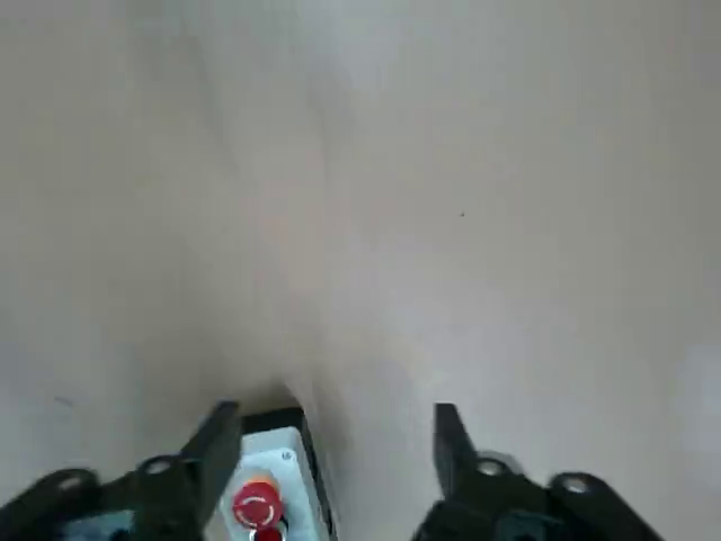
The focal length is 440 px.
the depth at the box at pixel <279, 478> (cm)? 34.6 centimeters
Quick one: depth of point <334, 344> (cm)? 39.3 centimeters
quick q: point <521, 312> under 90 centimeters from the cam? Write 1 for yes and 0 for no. 1
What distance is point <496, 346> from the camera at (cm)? 39.7 centimeters
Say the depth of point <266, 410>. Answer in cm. 40.8 centimeters
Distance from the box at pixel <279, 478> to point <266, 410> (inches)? 2.9 inches
